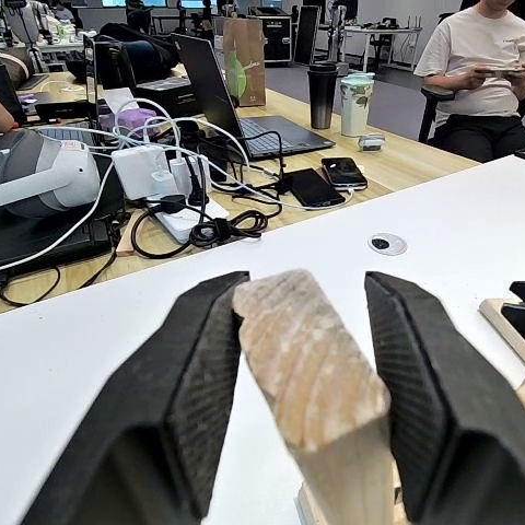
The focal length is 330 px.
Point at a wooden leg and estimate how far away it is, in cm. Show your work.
Position in the image: (326, 396)
Edge pixels: (277, 423), (376, 374)
Apparent span = sqrt((376 - 277)^2 + (423 - 374)^2) = 110 px
True span ≈ 2.3 cm
Distance from the camera = focal length * true span / apparent span = 330 * 2.3 / 110 = 6.9 cm
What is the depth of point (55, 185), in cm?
46.7
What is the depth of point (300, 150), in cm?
84.7
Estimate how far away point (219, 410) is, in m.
0.072
